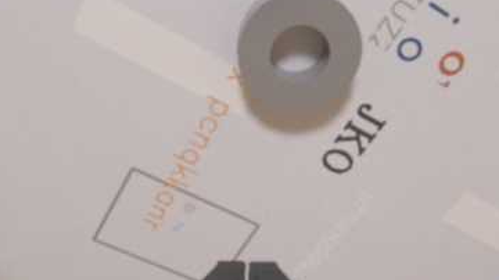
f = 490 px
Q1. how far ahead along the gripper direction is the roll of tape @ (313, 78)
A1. 15.7cm

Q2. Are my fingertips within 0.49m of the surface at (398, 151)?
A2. Yes

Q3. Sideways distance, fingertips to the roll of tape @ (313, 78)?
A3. 3.5cm to the right

